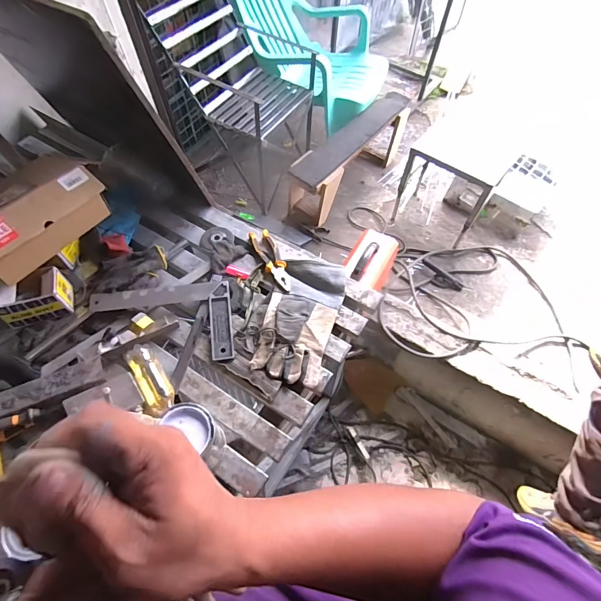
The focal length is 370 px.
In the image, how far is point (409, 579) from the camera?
266 millimetres

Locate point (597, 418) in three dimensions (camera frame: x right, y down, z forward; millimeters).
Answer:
(803, 319, 994)

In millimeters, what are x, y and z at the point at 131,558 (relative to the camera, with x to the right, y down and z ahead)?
(-87, 132, 189)

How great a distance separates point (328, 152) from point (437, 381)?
1.05 meters

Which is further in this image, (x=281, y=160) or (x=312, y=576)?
(x=281, y=160)

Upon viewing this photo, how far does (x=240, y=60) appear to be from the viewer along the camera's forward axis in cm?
158.9

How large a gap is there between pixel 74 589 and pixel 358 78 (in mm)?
2064

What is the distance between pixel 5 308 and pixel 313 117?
1.72 metres

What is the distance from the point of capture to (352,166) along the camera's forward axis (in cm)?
199.6

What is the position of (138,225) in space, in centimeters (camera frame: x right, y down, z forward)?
(-42.2, -19.4, 95.9)

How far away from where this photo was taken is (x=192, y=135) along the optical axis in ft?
6.09

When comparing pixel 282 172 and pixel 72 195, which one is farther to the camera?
pixel 282 172

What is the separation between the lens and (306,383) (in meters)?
0.74

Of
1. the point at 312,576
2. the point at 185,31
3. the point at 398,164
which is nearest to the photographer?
the point at 312,576

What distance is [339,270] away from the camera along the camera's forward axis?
0.89 meters

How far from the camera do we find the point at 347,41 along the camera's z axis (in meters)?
2.37

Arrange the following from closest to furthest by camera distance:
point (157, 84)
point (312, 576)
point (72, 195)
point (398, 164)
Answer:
point (312, 576), point (72, 195), point (157, 84), point (398, 164)

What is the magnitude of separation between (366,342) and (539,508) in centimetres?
79.9

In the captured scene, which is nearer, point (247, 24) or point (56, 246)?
point (56, 246)

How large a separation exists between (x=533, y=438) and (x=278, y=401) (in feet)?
3.98

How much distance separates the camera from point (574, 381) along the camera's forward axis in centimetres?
134.4

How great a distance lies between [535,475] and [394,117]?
5.388ft

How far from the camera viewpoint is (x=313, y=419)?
134.0 cm
